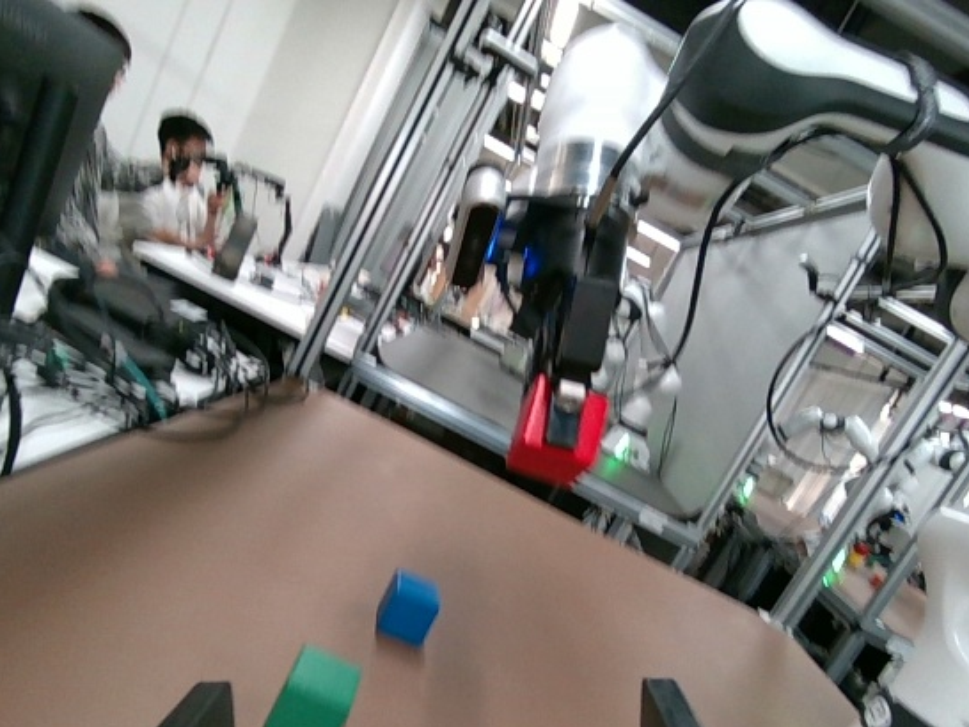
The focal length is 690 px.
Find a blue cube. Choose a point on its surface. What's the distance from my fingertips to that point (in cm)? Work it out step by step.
Where the fingertips would meet: pixel (439, 693), depth ≈ 16.4 cm
Blue cube: pixel (409, 607), depth ≈ 67.7 cm
Ahead = object depth - fingertip depth = 67.7 - 16.4 = 51.3 cm
Right of the fingertips ≈ -6.2 cm
Down from the fingertips ≈ 10.9 cm
Straight-line distance = √(ahead² + right² + down²) = √(51.3² + (-6.2)² + 10.9²) = 52.8 cm
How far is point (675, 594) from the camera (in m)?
1.304
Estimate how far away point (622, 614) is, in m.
1.067
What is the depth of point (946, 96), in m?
0.479
